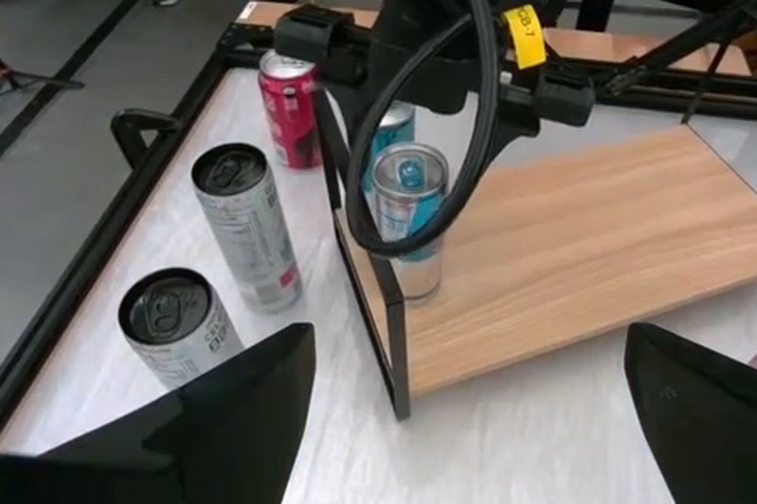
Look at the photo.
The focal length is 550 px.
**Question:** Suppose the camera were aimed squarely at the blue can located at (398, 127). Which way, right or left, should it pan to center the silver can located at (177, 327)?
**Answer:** left

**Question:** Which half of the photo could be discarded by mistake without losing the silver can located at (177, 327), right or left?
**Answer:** right

